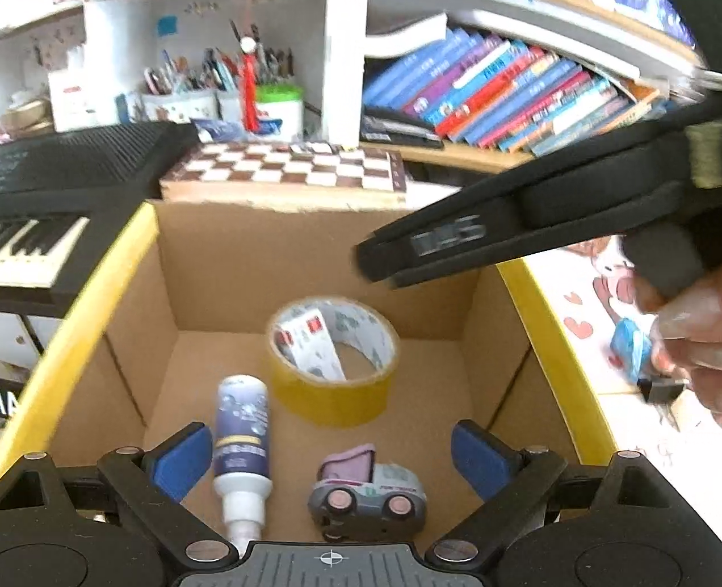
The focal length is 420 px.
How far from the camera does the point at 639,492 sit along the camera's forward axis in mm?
73

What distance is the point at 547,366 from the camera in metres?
0.189

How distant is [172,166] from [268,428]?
0.389 meters

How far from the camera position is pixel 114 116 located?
0.609 meters

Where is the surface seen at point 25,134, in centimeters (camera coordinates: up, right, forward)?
(33.9, -66.4, 61.1)

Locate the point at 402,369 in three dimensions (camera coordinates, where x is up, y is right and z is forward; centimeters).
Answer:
(-5.6, 3.1, 30.9)

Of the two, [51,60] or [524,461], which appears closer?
[524,461]

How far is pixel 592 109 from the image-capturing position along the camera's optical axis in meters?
0.583

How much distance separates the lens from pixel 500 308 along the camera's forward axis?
253 millimetres

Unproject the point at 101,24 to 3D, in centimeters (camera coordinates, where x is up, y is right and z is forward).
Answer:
(45.0, -40.6, 49.0)

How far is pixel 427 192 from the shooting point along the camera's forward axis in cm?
56.5

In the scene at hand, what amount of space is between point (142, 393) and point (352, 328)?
0.154 metres

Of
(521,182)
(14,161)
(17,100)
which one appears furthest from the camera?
(17,100)

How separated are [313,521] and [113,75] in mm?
736

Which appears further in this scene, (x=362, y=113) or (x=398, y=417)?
(x=362, y=113)

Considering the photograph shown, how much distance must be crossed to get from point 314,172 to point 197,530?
452mm

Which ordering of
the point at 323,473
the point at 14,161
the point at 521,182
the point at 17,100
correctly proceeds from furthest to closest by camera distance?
the point at 17,100, the point at 14,161, the point at 323,473, the point at 521,182

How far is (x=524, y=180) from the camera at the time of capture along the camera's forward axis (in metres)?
0.081

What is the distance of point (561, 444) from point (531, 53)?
23.82 inches

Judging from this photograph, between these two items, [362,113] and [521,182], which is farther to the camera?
[362,113]

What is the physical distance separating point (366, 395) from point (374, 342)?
5.3cm

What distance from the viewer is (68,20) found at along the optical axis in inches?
24.47

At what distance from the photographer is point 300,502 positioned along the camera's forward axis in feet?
0.731
